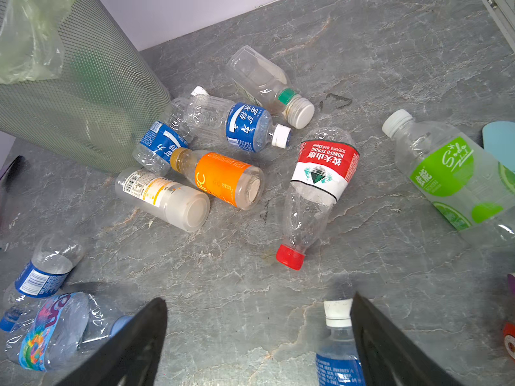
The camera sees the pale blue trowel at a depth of 0.248 m.
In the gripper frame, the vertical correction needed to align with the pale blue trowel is 0.024 m up.
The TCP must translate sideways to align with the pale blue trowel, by 0.295 m right.
